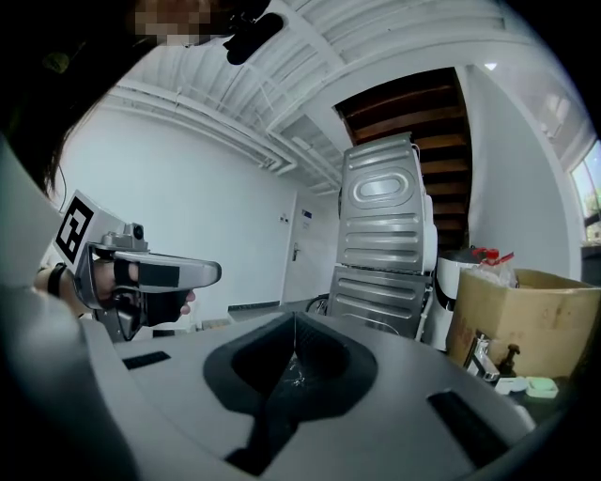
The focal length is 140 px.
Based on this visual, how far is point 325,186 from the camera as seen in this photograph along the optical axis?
253.9cm

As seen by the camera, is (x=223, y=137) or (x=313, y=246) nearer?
(x=223, y=137)

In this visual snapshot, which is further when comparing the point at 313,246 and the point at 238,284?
the point at 313,246

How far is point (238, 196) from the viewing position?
5.700ft

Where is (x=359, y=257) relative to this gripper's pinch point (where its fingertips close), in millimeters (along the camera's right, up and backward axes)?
(331, -29, -619)

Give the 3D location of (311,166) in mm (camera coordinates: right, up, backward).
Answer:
(212, 1269, -2206)

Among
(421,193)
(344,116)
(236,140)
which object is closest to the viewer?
(421,193)

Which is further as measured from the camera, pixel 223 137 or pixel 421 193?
pixel 223 137

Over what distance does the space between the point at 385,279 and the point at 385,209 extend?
358 mm

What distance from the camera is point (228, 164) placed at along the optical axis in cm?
161.0

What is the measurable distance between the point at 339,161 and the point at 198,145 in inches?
80.38

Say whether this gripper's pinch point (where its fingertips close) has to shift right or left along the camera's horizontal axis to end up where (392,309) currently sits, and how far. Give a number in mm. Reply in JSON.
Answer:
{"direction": "right", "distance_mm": 448}

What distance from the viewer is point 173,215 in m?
1.22

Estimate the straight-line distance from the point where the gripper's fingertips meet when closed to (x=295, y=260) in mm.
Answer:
2342

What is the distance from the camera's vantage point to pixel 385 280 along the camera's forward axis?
0.61 meters

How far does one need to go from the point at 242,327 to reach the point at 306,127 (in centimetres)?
209.2

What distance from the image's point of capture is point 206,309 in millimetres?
1442

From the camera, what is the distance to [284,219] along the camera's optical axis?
2.25m

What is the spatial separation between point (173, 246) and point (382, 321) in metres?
1.89

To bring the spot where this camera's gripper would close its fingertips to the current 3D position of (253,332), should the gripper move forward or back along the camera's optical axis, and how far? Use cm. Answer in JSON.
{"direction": "back", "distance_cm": 3.1}

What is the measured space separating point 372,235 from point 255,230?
1573 millimetres

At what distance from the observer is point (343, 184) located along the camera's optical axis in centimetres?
86.3

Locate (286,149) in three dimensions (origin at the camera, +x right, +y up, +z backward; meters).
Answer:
(-0.157, 1.244, -1.704)

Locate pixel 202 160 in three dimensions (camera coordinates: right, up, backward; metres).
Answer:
(-1.154, 0.992, -1.377)

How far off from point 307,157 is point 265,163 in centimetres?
61.6

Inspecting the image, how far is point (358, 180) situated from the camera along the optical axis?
790 mm

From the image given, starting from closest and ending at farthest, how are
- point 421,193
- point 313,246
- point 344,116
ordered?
point 421,193, point 344,116, point 313,246
